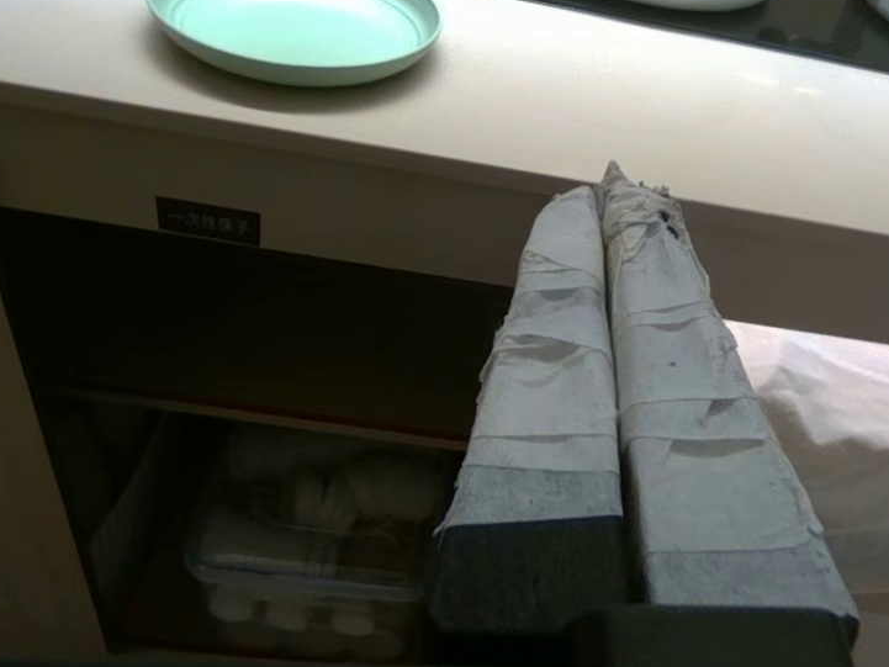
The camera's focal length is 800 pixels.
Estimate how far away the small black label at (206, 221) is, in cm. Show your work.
Actual size ≈ 7.0 cm
Endpoints: (157, 214), (262, 230)
Size in pixels = √((262 − 157)² + (230 − 214)²) = 106 px
Depth = focal length × actual size / size in pixels = 800 × 7.0 / 106 = 52.8 cm
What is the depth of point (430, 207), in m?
0.519
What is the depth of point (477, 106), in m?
0.550
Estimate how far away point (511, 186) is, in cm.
50.3
